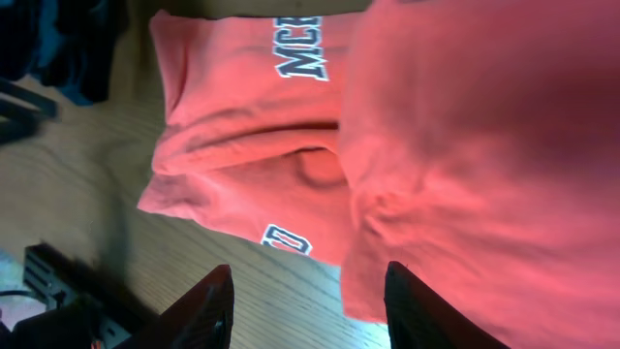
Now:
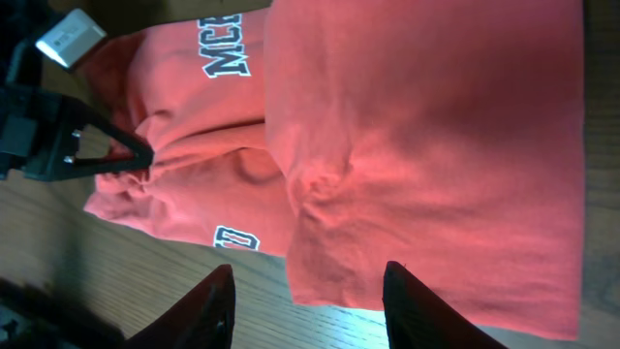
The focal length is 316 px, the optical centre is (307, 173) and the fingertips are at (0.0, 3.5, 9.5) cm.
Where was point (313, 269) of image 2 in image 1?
[369, 285]
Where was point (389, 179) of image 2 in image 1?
[465, 206]
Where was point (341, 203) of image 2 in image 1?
[407, 221]
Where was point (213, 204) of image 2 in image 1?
[268, 202]
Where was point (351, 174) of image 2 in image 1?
[423, 194]
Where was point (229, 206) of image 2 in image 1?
[284, 207]
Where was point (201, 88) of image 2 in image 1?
[271, 86]
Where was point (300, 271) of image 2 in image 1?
[355, 285]
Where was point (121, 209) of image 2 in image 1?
[173, 198]
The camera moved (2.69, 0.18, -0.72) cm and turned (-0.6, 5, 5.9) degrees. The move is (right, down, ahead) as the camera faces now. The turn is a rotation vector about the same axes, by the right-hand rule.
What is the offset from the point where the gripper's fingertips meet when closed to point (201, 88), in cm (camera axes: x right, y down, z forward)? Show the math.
In image 1: (271, 86)
Lens distortion: small
With the camera's turn undone = (271, 86) rotated by (0.6, -5, -5.9) degrees = (233, 87)
Parallax in x = 233 − 201 = 32 px
Pixels from centre = 233 − 307 = -74 px
Depth = (focal length × move right − pixels from centre × move ahead) / parallax = (316 × 2.69 − (-74) × (-0.72)) / 32 = (850.04 − 53.28) / 32 = 796.76 / 32 = 24.9 cm
Right of the camera = (x − centre x) × depth / focal length = (201 − 307) × 24.9 / 316 = -8.4 cm
Down from the camera = (y − centre y) × depth / focal length = (88 − 173) × 24.9 / 316 = -6.7 cm
Offset = (right, down, depth) − fingertips = (-8.4, -6.7, 24.9) − (0.0, 3.5, 9.5) = (-8.4, -10.2, 15.4) cm
Between the fingers? no
